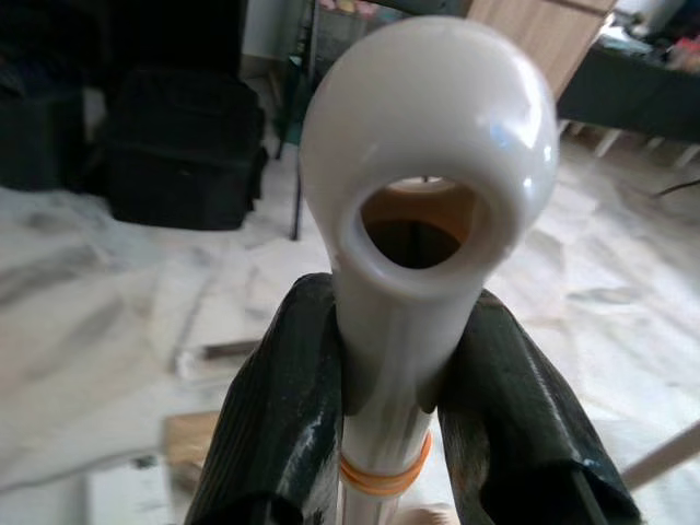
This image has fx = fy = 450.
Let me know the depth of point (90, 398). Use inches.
31.0 inches
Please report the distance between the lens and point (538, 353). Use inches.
2.7 inches
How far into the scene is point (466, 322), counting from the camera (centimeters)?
6.9 centimeters
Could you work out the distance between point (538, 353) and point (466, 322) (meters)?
0.012 meters
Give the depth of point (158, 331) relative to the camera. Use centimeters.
89.0 centimeters
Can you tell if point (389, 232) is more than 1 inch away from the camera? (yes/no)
yes
